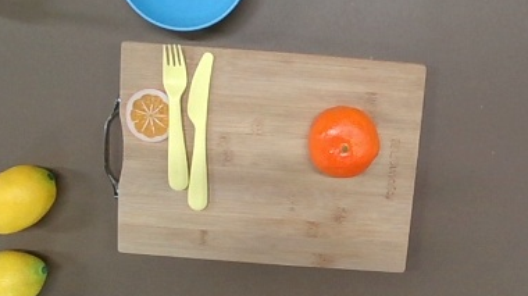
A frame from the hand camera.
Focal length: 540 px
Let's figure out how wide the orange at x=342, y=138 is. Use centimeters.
approximately 7.0cm

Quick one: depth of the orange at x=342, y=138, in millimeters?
approximately 537mm

